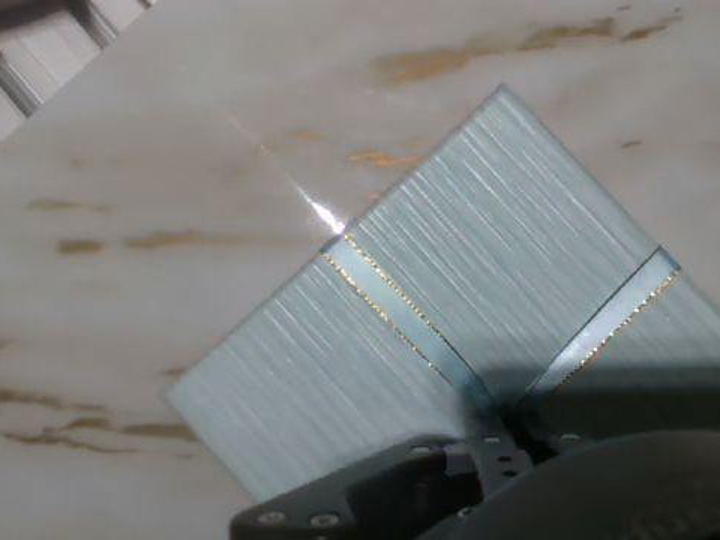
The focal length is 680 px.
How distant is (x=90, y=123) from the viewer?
0.992ft

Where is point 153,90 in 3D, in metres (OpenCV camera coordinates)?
(-0.089, -0.078, 0.301)

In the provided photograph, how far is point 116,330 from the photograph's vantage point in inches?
11.73

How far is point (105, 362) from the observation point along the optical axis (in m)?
0.30

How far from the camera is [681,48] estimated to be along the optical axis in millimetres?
286

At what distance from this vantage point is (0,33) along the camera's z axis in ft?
1.01

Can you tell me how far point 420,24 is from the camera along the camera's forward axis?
293 millimetres

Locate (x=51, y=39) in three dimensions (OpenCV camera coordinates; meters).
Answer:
(-0.136, -0.101, 0.307)

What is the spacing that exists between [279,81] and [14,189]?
125 millimetres

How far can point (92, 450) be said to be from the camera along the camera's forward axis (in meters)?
0.30

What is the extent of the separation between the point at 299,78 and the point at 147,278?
108 mm

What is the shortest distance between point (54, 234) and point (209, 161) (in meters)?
0.07

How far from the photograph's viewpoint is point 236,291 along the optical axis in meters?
0.29

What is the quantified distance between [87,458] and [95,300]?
0.221 feet

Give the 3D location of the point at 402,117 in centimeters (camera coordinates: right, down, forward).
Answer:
(1.9, -6.6, 29.3)

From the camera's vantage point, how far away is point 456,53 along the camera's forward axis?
29.2 centimetres

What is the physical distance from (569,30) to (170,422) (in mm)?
240

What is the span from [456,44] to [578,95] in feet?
0.19
